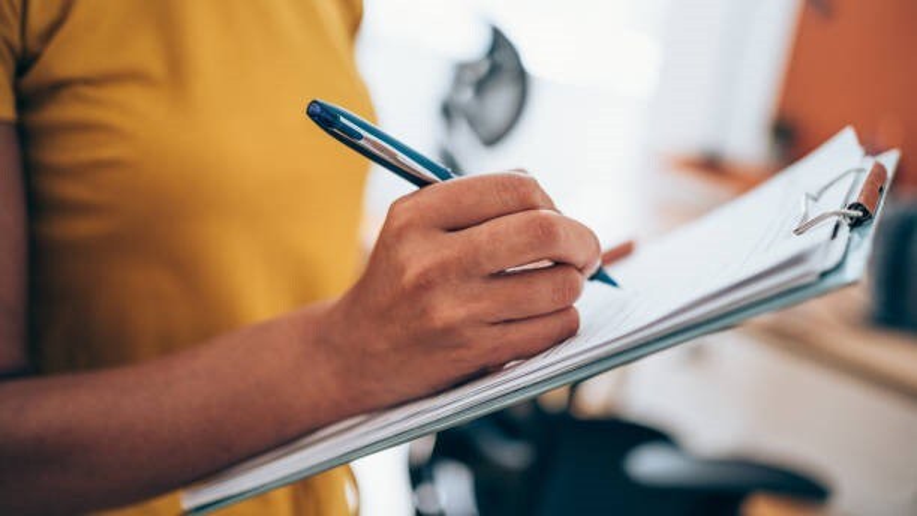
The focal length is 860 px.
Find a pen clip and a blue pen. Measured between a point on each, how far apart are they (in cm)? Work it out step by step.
Pen clip: pixel (384, 152), depth ≈ 34.3 cm
Blue pen: pixel (387, 152), depth ≈ 34.3 cm
Offset across the image ≈ 0.1 cm
Depth offset = 34.3 - 34.3 = 0.0 cm
Total distance = √(offset across the image² + depth offset²) = √(0.1² + 0.0²) = 0.1 cm
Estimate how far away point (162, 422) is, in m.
0.37
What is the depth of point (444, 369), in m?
0.36
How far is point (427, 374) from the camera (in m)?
0.36
